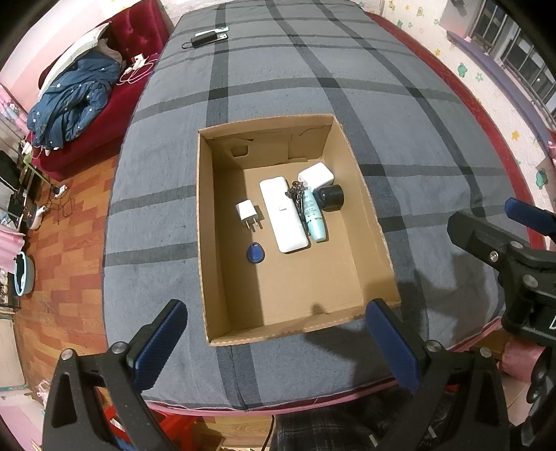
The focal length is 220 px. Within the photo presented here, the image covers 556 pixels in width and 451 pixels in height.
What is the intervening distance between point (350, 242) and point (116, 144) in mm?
1617

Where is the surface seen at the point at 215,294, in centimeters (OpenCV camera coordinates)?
(-7.6, 8.3, 24.6)

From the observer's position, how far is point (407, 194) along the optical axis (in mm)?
378

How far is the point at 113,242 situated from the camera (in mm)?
348

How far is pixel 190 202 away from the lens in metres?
0.373

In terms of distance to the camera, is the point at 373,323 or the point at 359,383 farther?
the point at 359,383

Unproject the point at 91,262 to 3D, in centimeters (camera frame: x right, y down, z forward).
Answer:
(-114.2, 20.2, 93.6)

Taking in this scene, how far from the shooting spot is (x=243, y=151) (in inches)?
14.13

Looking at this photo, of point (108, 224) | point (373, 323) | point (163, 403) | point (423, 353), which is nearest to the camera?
point (423, 353)

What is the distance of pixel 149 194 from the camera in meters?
0.382

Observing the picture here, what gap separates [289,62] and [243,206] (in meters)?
0.538

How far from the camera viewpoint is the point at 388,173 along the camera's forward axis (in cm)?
39.3

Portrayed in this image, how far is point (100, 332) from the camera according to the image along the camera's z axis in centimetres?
80.3

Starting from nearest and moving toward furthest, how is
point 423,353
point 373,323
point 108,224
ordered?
point 423,353 → point 373,323 → point 108,224

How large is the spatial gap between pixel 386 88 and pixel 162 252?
722mm

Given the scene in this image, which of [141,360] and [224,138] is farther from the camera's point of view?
[224,138]

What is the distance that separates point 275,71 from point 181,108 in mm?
288

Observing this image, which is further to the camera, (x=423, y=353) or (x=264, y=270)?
(x=264, y=270)

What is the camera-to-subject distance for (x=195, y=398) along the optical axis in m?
0.252

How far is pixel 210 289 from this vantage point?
0.758 feet

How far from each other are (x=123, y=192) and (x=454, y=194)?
0.750 meters

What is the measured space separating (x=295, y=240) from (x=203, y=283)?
0.527 feet

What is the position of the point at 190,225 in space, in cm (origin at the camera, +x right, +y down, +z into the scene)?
(-15.4, -0.1, 35.7)
